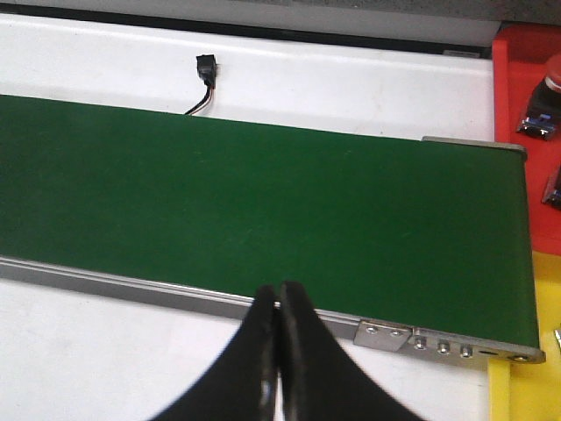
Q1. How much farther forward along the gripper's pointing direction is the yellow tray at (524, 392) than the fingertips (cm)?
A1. 15.0 centimetres

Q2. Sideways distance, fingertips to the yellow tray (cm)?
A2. 17.5 centimetres to the right

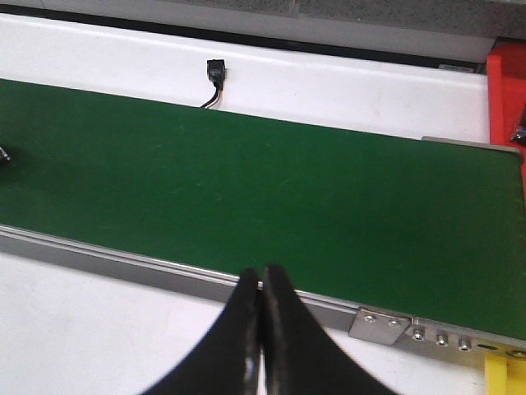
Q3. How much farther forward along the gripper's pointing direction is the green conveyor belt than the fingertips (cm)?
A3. 17.0 centimetres

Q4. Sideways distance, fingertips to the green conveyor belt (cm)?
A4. 10.1 centimetres to the right

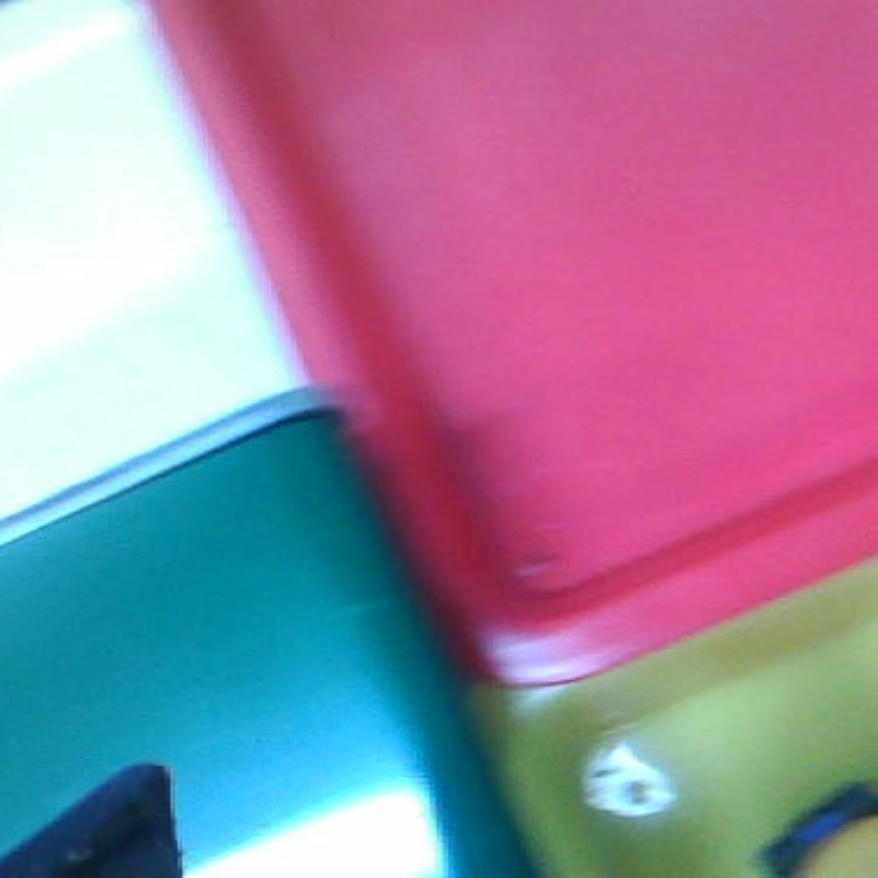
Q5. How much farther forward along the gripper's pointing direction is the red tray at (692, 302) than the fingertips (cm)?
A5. 19.2 centimetres

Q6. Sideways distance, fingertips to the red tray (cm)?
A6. 2.8 centimetres to the right

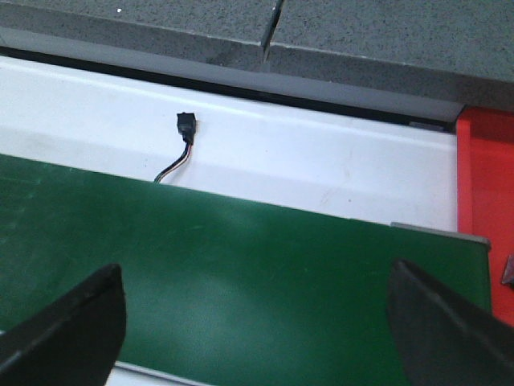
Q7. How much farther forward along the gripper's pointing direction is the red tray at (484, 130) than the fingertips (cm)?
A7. 33.7 centimetres

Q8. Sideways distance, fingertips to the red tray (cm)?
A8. 24.8 centimetres to the right

